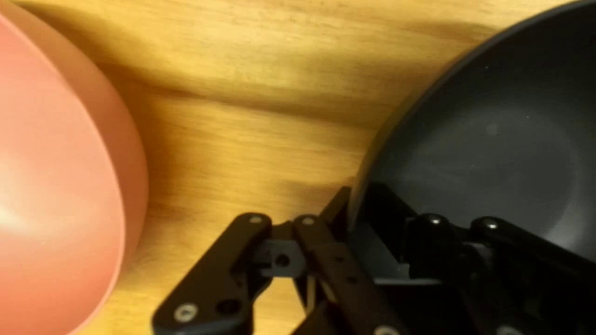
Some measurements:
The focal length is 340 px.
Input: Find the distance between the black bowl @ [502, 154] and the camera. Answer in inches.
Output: It's 6.7in away.
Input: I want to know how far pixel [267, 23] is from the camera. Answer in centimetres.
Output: It's about 16.6cm away.
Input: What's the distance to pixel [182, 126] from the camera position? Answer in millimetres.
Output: I'd estimate 186mm.
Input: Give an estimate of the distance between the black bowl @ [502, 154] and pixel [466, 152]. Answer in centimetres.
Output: Just about 1.8cm.
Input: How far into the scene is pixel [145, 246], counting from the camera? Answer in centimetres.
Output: 21.3cm from the camera.
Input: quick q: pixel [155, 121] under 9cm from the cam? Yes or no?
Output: No.
